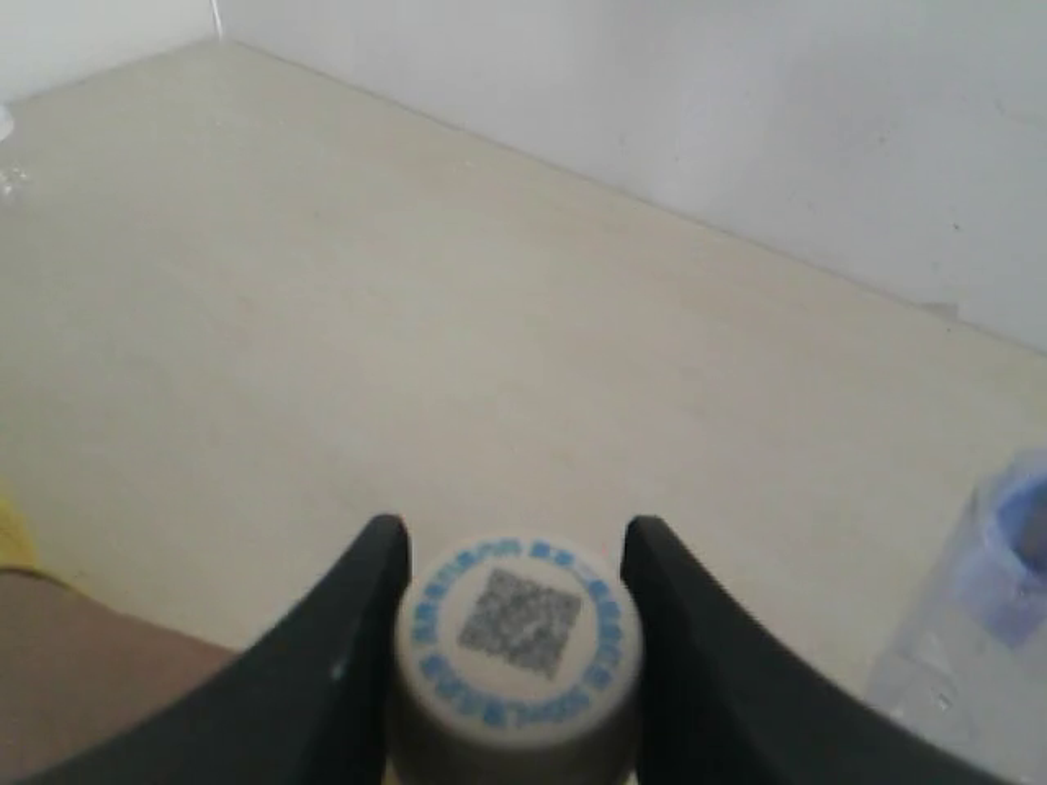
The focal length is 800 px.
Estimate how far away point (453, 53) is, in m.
0.723
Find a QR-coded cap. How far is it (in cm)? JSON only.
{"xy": [519, 630], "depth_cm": 9.2}
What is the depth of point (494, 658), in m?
0.089
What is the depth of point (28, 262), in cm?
59.8
